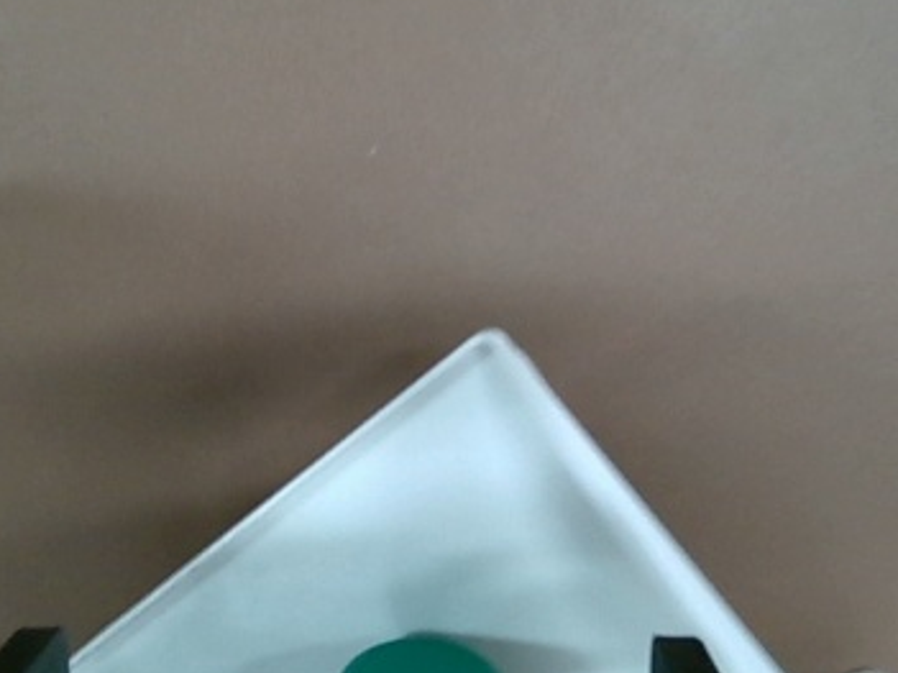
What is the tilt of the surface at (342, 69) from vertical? 90°
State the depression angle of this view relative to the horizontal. 78°
